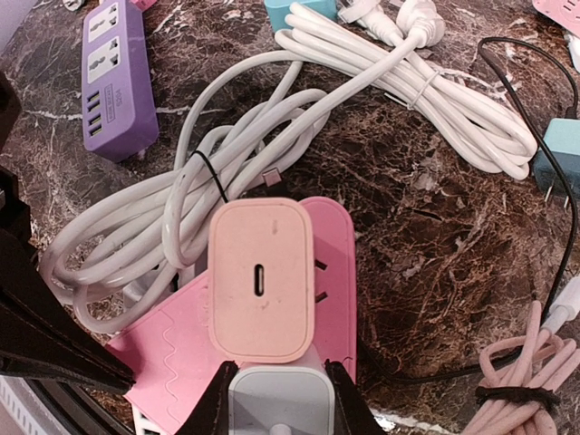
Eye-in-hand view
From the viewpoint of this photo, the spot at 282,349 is 7.1 cm away.
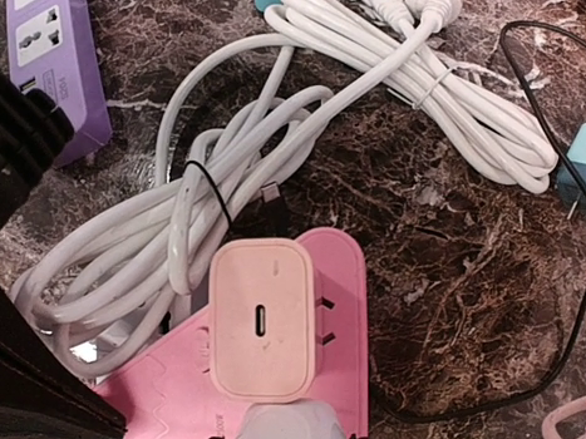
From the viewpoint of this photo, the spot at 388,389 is 19.7 cm away.
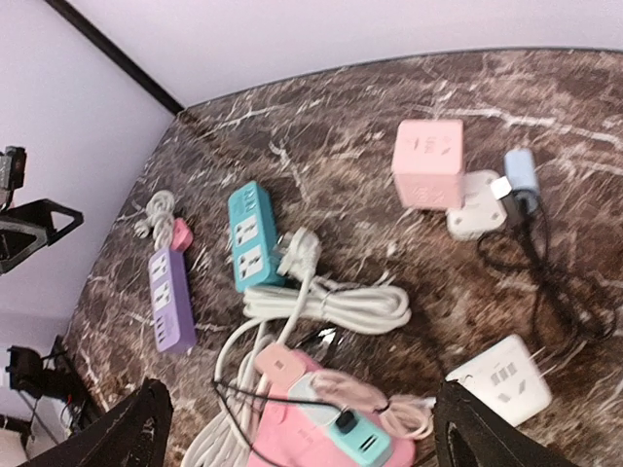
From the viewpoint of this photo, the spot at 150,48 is 67.5 cm away.
